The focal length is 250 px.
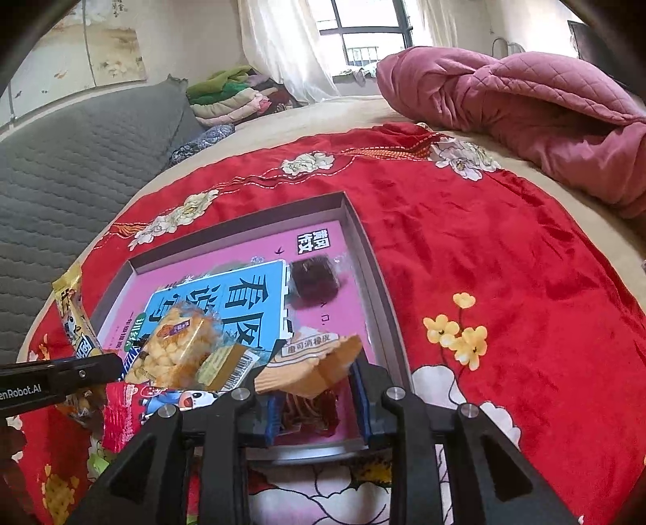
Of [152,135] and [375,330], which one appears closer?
[375,330]

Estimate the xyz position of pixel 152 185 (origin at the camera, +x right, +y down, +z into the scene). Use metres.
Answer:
(-0.607, -0.350, 0.695)

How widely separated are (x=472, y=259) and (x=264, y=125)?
1185mm

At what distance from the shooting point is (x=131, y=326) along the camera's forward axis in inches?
8.22

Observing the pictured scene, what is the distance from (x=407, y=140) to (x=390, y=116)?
1.579ft

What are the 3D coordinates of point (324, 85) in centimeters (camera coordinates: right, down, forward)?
(4.0, -193.5, 187.6)

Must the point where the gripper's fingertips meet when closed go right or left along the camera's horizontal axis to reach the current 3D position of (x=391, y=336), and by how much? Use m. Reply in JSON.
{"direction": "right", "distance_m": 0.035}

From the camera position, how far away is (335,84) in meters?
2.004

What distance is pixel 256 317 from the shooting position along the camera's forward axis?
0.182 m

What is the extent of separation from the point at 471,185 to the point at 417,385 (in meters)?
0.277

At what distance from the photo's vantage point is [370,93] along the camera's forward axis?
206.4cm

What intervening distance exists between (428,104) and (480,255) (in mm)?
531

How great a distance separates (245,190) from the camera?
0.362 m

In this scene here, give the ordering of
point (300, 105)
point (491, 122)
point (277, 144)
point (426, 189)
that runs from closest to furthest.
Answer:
point (426, 189)
point (491, 122)
point (277, 144)
point (300, 105)

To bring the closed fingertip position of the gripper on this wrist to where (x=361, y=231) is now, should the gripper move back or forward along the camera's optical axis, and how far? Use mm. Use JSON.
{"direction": "forward", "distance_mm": 57}

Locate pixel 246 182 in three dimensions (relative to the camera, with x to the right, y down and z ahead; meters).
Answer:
(-0.127, -0.170, 0.386)

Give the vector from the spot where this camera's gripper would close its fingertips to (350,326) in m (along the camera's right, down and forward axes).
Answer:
(0.018, -0.008, 0.029)

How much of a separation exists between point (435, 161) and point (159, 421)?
1.380 ft

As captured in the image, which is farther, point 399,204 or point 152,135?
point 152,135

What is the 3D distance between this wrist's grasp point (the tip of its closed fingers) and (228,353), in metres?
0.056

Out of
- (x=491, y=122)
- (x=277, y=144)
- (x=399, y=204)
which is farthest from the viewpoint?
(x=277, y=144)

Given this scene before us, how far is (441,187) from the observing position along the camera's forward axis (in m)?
0.264

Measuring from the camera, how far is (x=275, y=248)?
0.243 m

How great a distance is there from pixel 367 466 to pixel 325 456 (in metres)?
0.035

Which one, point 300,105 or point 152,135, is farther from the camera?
point 300,105

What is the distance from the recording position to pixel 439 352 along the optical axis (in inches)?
5.09

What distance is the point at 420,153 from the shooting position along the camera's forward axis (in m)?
0.346
